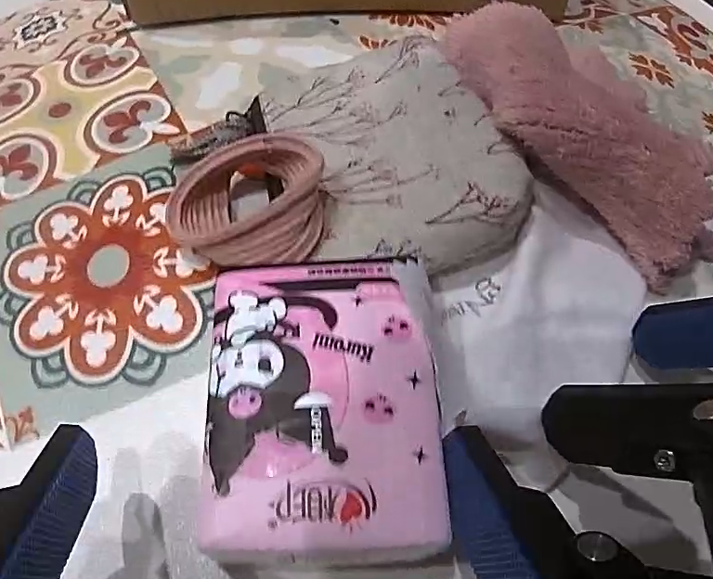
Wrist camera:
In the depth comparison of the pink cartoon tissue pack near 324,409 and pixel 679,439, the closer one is pixel 679,439.
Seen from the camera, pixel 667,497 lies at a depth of 0.133 metres.
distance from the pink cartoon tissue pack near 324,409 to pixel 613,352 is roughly 0.092 metres
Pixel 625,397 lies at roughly 0.107 metres from the camera.
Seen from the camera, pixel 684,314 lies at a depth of 0.135 metres.
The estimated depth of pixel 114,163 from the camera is 0.194 metres.
